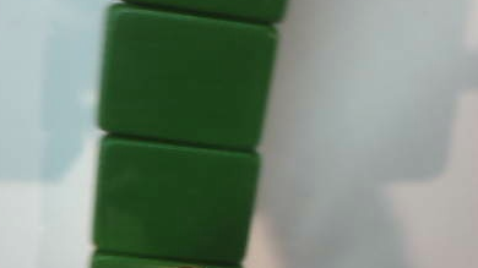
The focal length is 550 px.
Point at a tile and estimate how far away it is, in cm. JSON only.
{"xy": [185, 76], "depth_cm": 14.0}
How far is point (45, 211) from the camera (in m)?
0.198
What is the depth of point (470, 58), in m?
0.183
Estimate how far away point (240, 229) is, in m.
0.152
